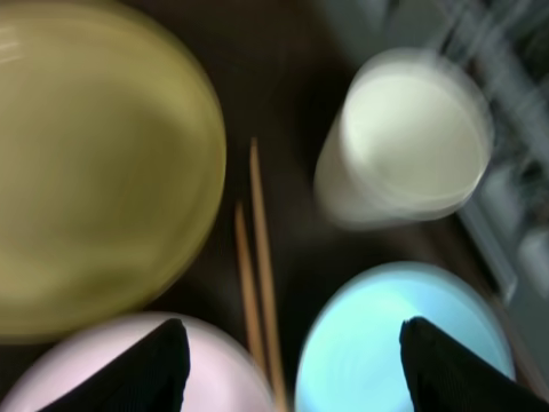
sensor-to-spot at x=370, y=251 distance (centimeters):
24.3
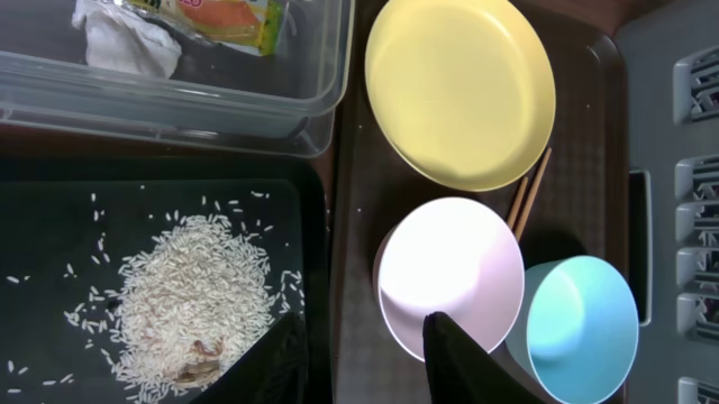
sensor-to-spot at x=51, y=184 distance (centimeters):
22.4
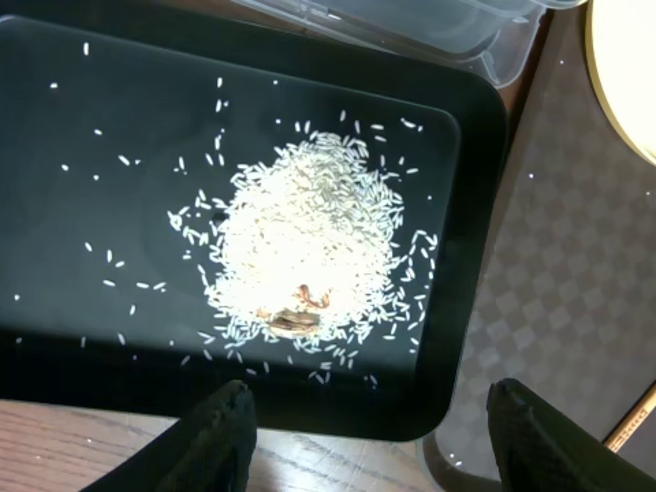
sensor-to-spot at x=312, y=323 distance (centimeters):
25.2
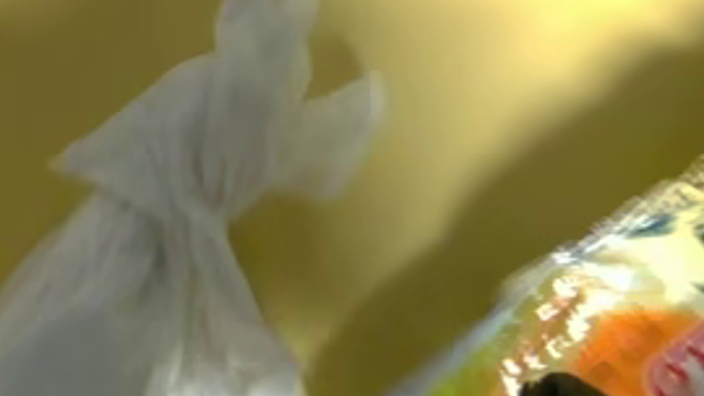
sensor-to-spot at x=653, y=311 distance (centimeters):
15.4
